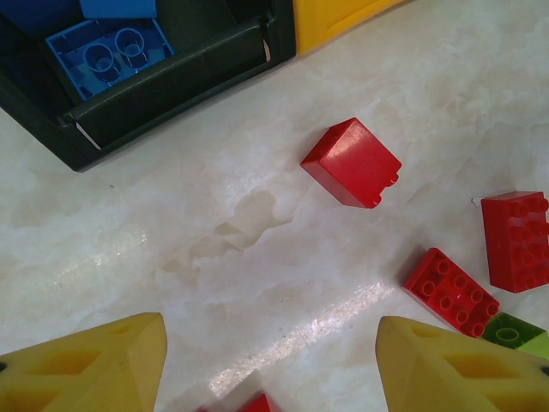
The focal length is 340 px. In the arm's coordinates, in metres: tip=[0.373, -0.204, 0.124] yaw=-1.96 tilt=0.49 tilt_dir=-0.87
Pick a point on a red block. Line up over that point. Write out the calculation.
Red block: at (349, 162)
Where the gripper would land: (226, 262)
Gap right in the image ≈ 0.060 m
Gap up in the image ≈ 0.057 m
Image right, in the arm's axes = (cos(yaw), sin(yaw)) = (cos(-1.96), sin(-1.96)) = (-0.379, -0.925)
Image up, in the arm's axes = (-sin(yaw), cos(yaw)) = (0.925, -0.379)
Move = gap right × image right + gap up × image up = 0.060 × (-0.379, -0.925) + 0.057 × (0.925, -0.379) = (0.030, -0.077) m
Target = tip + move = (0.373, -0.204) + (0.030, -0.077) = (0.403, -0.281) m
Distance to move = √(0.030² + (-0.077)²) = 0.083 m
Lined up before moving (within 0.02 m)? 0.083 ≥ 0.02, so no
